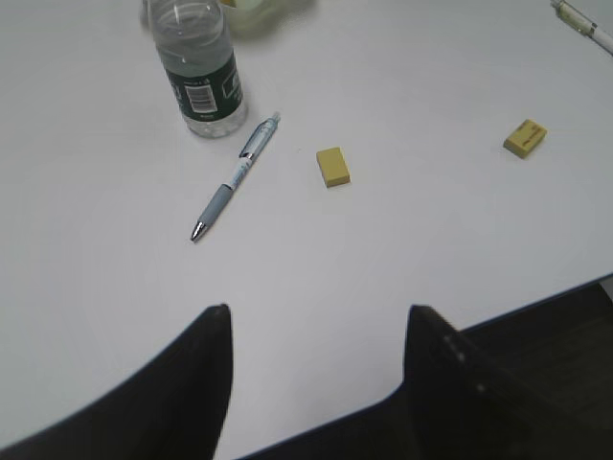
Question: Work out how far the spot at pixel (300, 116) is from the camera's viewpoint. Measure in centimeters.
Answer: about 44.8 centimeters

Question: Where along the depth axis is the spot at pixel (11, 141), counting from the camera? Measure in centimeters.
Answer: about 44.5 centimeters

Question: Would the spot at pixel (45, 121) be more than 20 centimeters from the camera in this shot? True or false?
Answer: true

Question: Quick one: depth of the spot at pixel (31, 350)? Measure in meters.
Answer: about 0.343 meters

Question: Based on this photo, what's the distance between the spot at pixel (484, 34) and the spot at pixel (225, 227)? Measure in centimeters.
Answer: about 33.6 centimeters

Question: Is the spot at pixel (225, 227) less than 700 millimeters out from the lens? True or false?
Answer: true

